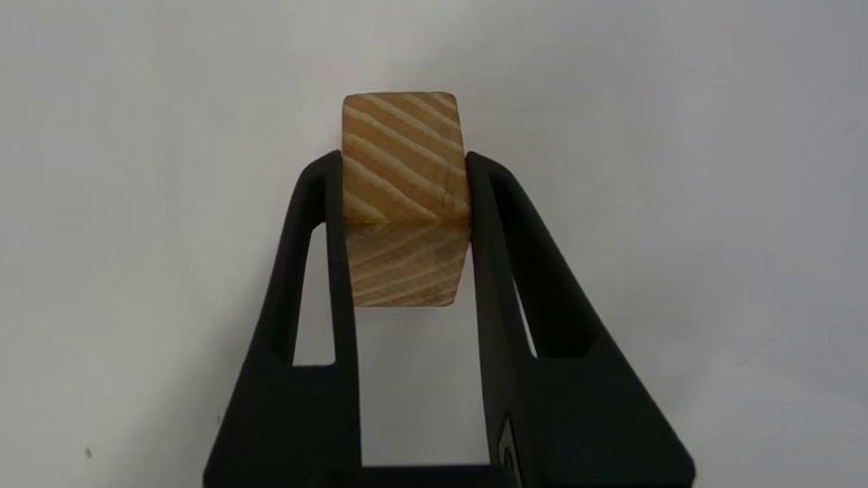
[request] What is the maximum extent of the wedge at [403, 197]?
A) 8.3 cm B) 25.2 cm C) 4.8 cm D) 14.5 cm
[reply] C) 4.8 cm
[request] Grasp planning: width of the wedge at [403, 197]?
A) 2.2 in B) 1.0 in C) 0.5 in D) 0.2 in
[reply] B) 1.0 in
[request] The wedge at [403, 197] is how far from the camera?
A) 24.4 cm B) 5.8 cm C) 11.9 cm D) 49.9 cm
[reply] C) 11.9 cm
